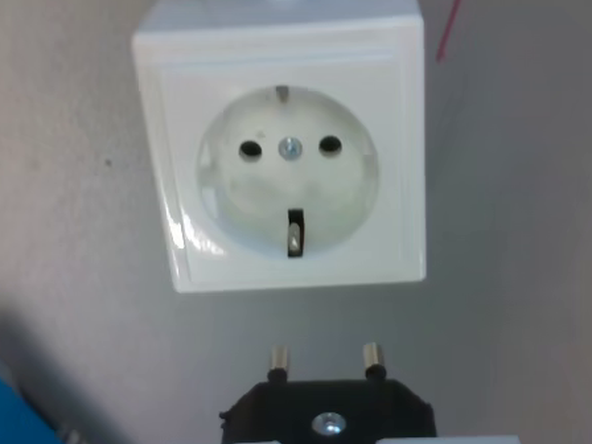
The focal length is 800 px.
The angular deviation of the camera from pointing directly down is 23 degrees.
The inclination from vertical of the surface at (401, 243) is 86 degrees.
